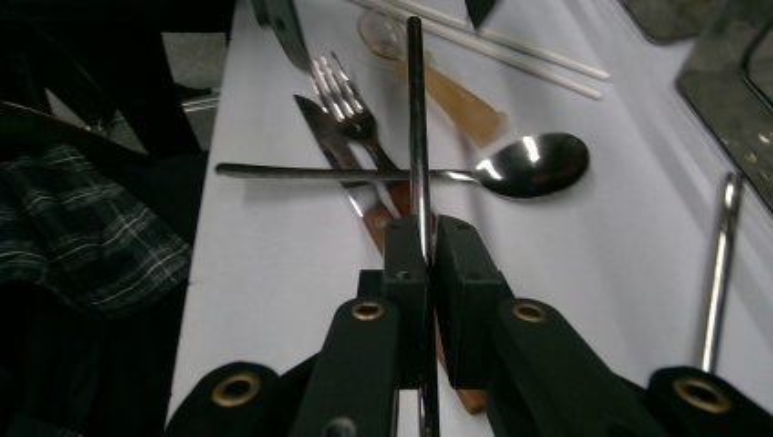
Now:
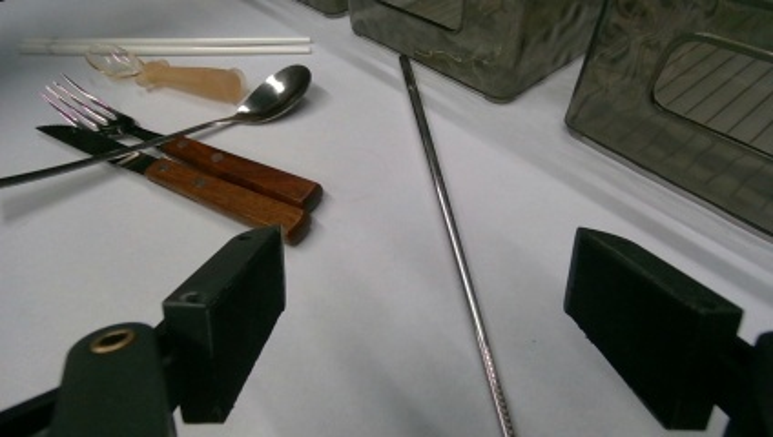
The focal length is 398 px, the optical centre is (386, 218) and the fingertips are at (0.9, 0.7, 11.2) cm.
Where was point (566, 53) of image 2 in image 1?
out of view
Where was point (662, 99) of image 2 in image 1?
out of view
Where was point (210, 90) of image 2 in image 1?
[462, 119]
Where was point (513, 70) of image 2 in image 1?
out of view
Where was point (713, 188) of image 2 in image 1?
out of view
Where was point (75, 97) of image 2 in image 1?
[334, 74]
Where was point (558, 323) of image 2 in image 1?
out of view
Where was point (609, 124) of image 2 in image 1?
out of view
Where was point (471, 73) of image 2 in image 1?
out of view
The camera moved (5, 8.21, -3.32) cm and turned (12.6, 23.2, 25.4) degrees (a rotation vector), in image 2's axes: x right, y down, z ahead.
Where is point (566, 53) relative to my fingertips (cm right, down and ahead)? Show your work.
Same point in image 1: out of view, so can't triangulate
Depth ≈ 23.7 cm
Right of the camera = (x − centre x) × depth ÷ focal length = (566 − 386) × 23.7 ÷ 398 = 10.7 cm
Down from the camera = (y − centre y) × depth ÷ focal length = (53 − 218) × 23.7 ÷ 398 = -9.8 cm
From the fingertips = (right, down, depth) − fingertips = (10.7, -9.8, 23.7) − (0.9, 0.7, 11.2) = (9.8, -10.5, 12.5) cm
Would the fingertips close on that exact spot? no
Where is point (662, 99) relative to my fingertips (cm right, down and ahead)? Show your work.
Same point in image 1: out of view, so can't triangulate
Depth ≈ 16.0 cm
Right of the camera ≈ 11.2 cm
Down from the camera ≈ -4.9 cm
From the fingertips = (right, down, depth) − fingertips = (11.2, -4.9, 16.0) − (0.9, 0.7, 11.2) = (10.3, -5.6, 4.8) cm
Would the fingertips close on that exact spot? no
